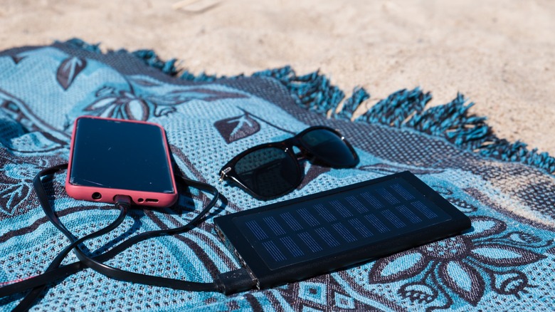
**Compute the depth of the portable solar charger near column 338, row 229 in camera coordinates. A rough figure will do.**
The camera is 52 cm from the portable solar charger near column 338, row 229.

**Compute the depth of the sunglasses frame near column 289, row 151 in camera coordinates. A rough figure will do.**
The camera is 61 cm from the sunglasses frame near column 289, row 151.

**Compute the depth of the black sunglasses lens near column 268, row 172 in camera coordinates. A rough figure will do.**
The camera is 59 cm from the black sunglasses lens near column 268, row 172.

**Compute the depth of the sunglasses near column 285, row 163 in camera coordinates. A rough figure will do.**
The camera is 60 cm from the sunglasses near column 285, row 163.

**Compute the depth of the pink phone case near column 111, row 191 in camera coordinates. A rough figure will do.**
The camera is 53 cm from the pink phone case near column 111, row 191.

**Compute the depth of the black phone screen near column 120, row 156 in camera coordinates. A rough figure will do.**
The camera is 56 cm from the black phone screen near column 120, row 156.

